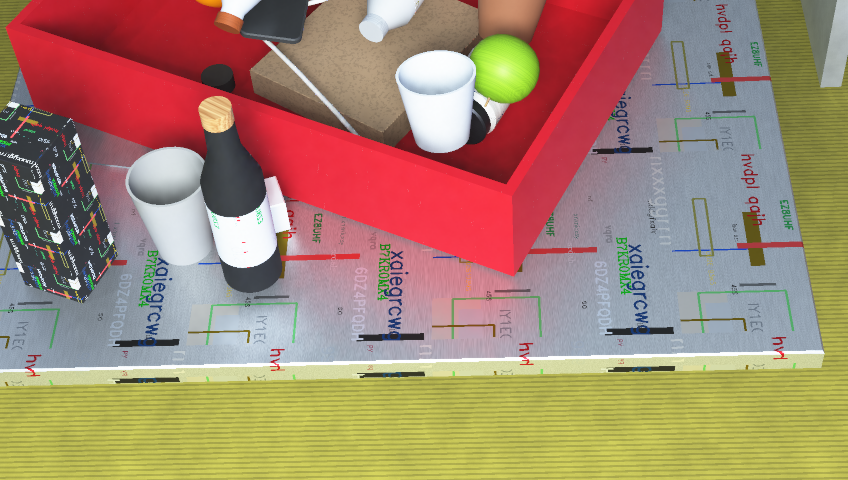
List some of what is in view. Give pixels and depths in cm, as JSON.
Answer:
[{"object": "box", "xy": [360, 64], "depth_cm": 164.5}, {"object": "cap", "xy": [219, 77], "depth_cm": 167.3}]

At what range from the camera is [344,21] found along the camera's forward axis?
1693 millimetres

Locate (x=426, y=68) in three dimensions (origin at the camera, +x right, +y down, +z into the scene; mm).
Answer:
(3, -177, 1537)

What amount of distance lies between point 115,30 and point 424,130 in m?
0.465

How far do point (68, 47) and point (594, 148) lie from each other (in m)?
0.569

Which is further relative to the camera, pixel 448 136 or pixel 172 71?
pixel 172 71

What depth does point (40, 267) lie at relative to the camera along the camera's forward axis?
148.1cm

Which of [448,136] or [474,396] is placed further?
[474,396]

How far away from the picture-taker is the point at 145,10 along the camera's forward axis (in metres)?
1.783

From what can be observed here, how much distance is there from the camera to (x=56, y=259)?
4.774ft

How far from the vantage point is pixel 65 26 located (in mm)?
1676

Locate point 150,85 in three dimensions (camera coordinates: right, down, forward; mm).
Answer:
(-284, -161, 1548)

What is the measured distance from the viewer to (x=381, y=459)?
229.4 centimetres

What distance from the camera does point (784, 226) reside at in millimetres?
1510

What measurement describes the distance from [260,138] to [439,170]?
21.1 cm

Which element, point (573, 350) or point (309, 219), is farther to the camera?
point (309, 219)

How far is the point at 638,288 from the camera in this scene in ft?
4.824

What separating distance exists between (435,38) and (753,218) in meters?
0.409
